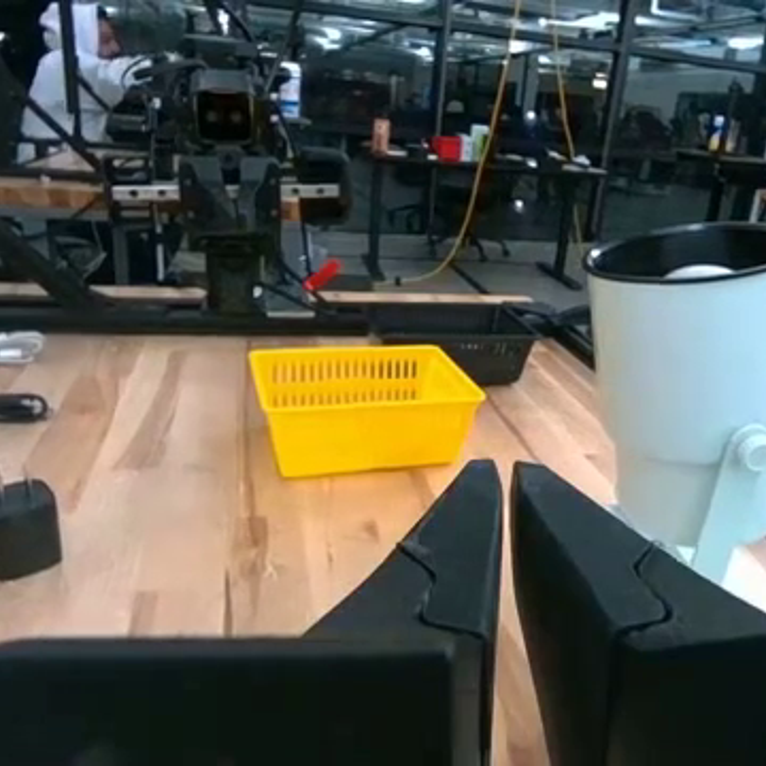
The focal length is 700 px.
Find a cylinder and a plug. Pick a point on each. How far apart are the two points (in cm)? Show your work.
Cylinder: pixel (698, 288), depth ≈ 29.9 cm
Plug: pixel (18, 507), depth ≈ 34.4 cm
Gap across the image ≈ 33.9 cm
Depth gap = 34.4 - 29.9 = 4.5 cm
Straight-line distance = √(gap across the image² + depth gap²) = √(33.9² + 4.5²) = 34.2 cm
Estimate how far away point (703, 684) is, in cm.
4.5
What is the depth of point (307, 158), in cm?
55.6
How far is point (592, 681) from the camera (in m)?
0.067
